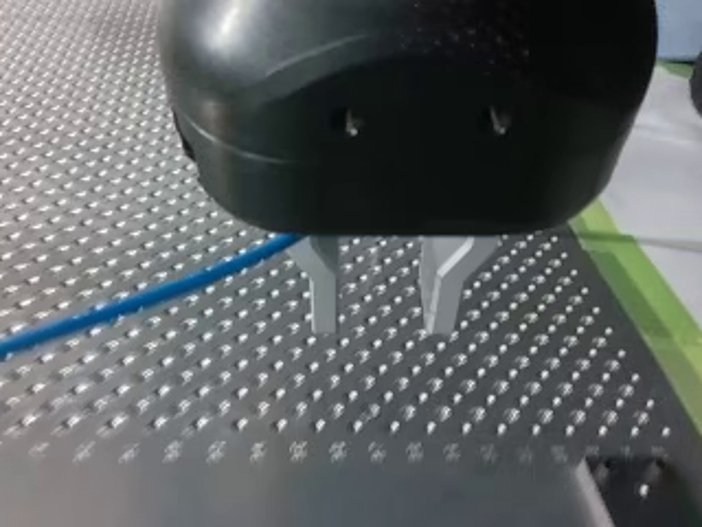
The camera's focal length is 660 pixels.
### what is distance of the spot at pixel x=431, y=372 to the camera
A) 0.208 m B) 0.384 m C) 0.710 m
B

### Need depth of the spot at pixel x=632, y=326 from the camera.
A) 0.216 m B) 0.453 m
B

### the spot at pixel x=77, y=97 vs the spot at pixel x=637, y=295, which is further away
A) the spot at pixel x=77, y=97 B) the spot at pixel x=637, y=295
A

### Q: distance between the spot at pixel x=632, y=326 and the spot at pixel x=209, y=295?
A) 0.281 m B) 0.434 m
A

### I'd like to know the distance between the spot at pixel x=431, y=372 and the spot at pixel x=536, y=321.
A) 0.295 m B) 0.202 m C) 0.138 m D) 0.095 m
D

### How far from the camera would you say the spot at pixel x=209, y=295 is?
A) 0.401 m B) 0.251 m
A

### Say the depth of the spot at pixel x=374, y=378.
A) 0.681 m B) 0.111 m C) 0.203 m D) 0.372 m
D

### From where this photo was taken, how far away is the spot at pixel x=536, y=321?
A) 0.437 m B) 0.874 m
A

